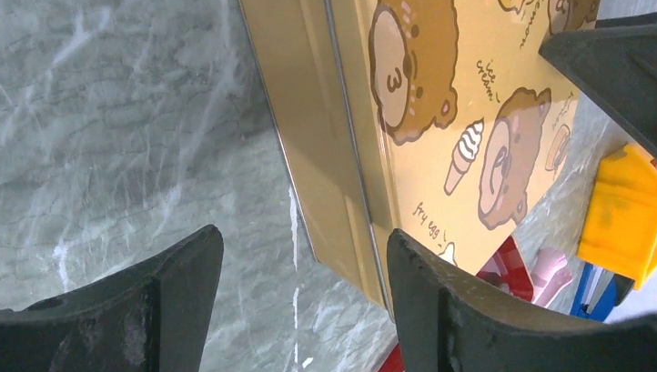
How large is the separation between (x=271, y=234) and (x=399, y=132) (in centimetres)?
9.8

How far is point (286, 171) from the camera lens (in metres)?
0.203

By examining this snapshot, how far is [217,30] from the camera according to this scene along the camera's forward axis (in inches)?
6.33

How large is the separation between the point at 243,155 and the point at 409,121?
0.081m

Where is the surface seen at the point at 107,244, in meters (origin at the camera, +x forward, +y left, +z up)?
(0.159, 0.091, -0.024)

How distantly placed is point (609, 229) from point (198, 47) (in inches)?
21.75

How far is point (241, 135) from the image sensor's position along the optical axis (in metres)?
0.181

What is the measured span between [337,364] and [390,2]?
0.806ft

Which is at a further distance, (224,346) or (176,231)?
(224,346)

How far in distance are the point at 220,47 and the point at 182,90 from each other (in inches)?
0.96

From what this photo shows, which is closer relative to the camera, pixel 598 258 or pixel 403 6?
pixel 403 6

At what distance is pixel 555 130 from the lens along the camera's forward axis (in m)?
0.248

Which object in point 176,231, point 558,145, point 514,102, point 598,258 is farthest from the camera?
point 598,258

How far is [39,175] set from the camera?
0.449 feet

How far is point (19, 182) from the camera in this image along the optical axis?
0.439ft

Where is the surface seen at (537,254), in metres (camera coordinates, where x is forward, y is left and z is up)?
(0.462, -0.244, -0.080)

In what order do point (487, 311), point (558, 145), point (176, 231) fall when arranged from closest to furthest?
1. point (487, 311)
2. point (176, 231)
3. point (558, 145)

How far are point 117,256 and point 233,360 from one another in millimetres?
97

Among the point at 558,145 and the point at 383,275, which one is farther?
the point at 558,145

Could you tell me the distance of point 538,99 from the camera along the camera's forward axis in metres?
0.218

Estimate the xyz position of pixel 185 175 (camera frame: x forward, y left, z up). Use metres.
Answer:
(0.170, 0.063, 0.005)

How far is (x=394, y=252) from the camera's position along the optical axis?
0.135 metres

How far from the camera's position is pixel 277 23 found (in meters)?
0.148
